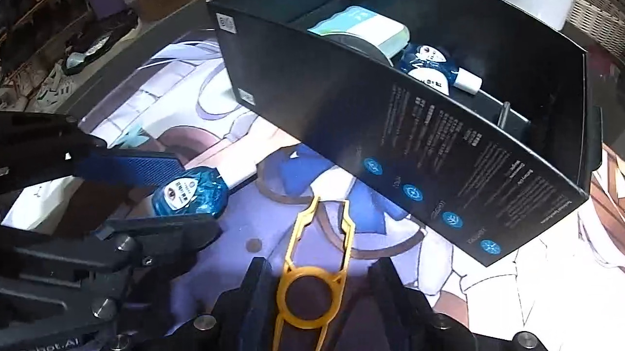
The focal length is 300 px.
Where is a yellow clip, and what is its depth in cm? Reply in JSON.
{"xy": [335, 280], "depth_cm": 12.6}
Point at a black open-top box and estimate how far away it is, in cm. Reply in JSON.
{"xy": [489, 187], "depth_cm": 9.1}
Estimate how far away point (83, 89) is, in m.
0.213
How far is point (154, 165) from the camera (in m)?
0.132
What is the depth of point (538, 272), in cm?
12.2
